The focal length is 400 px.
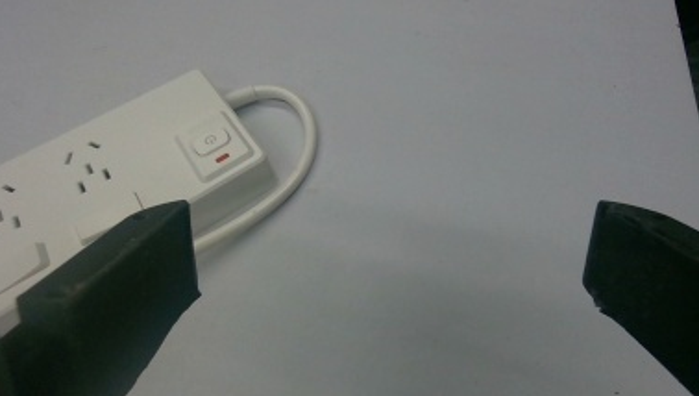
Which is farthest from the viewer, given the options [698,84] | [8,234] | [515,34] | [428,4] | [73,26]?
[698,84]

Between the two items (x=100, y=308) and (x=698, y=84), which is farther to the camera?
(x=698, y=84)

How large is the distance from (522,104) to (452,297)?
127 mm

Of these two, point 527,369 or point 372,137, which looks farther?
point 372,137

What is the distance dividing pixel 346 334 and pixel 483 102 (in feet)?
0.51

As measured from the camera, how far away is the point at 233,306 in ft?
0.61

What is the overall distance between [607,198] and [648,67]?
0.349 ft

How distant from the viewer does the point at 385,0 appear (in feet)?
0.97

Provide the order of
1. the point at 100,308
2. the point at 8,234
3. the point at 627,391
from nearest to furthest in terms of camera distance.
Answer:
the point at 100,308 < the point at 627,391 < the point at 8,234

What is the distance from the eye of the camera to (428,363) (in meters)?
0.17

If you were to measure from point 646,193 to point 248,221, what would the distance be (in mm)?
200

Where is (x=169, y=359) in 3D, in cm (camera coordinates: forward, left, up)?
(17.7, 7.9, -7.1)

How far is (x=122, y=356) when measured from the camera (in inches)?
2.68

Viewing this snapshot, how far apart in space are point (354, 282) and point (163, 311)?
0.12m

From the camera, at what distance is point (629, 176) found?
0.676 feet

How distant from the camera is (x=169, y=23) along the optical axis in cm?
30.4

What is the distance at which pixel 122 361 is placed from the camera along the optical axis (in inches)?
2.69

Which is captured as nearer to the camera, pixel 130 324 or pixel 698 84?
pixel 130 324

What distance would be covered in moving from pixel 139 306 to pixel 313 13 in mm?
273

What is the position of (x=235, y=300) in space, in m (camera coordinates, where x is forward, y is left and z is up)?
(0.188, 0.053, -0.048)

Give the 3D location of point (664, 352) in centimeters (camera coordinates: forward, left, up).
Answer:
(7.3, -5.7, -2.8)

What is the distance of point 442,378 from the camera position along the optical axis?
0.17 m

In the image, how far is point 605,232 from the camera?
8.3 cm
